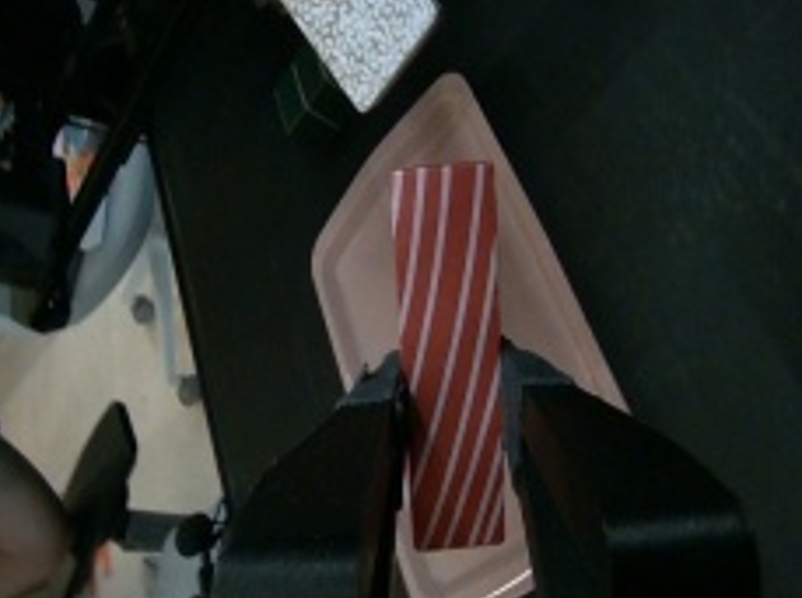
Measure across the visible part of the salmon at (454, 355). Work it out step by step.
Physical size ≈ 2.2 cm
Edge pixels: (401, 358), (499, 354)
Size in the image = √((499 - 401)² + (358 - 354)²) = 98 px
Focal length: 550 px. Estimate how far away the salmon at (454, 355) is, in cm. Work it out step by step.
Depth = focal length · physical size / size in the image = 550 · 2.2 / 98 = 12.3 cm
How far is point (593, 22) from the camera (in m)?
0.278
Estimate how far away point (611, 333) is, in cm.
25.1
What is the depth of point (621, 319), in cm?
24.9
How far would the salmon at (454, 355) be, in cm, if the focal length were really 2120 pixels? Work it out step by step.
Depth = focal length · physical size / size in the image = 2120 · 2.2 / 98 = 47.6 cm
